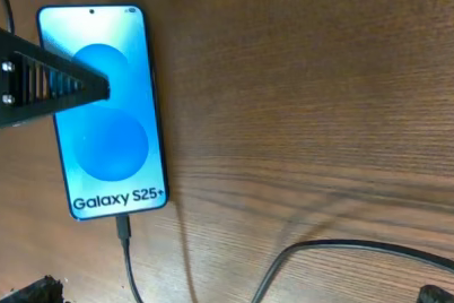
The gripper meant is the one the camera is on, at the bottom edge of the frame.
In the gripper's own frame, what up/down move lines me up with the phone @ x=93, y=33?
0.048 m up
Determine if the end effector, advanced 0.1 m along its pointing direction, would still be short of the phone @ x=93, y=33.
Yep
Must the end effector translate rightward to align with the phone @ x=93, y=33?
Nope
